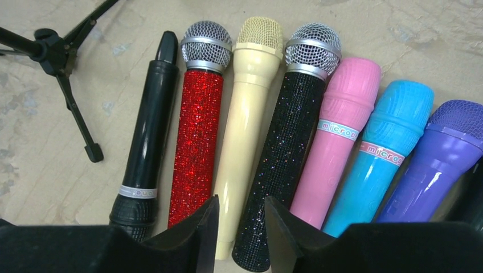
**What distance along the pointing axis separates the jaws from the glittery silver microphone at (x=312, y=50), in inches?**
That'd be 4.8 inches.

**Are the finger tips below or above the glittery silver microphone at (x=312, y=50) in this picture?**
In the picture, the finger tips are below the glittery silver microphone at (x=312, y=50).

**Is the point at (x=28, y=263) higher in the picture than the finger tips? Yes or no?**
No.

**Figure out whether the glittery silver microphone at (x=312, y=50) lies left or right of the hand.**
From what I can see, right.

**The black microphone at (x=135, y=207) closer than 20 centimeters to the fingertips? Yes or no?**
yes

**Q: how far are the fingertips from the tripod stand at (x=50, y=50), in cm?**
26.5 centimeters away.

